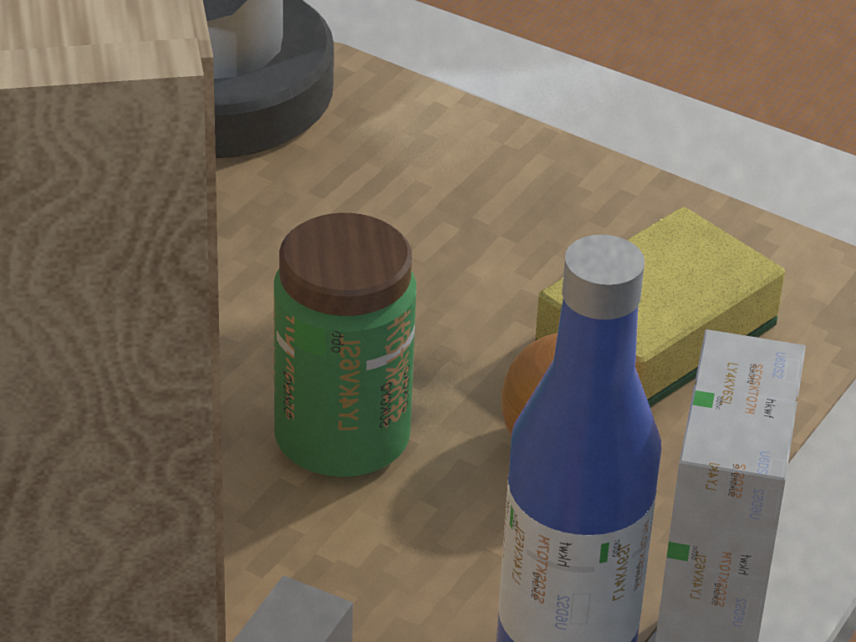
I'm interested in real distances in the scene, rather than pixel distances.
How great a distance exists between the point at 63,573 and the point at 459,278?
555mm

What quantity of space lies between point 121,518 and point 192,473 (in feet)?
0.09

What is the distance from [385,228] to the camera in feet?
3.87

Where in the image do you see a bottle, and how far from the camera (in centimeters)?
(583, 466), 101.5 centimeters

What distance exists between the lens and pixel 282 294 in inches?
46.06

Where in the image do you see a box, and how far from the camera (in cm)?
(730, 489), 99.6 cm

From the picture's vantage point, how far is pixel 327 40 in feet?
4.71

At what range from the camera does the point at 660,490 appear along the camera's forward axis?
4.008 ft

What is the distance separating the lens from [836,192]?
4.621ft

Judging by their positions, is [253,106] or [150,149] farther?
[253,106]

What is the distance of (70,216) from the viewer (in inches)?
28.26

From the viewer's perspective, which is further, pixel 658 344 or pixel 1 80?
pixel 658 344

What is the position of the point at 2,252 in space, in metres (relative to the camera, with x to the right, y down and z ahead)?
(-0.118, -0.019, 0.722)

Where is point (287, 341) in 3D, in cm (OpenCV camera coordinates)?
(-6.3, 0.9, 117.5)

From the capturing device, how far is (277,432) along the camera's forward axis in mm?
1222

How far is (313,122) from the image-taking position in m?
1.43

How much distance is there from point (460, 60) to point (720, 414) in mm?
521

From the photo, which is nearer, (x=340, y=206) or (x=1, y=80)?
(x=1, y=80)

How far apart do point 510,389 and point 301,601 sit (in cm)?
17.0
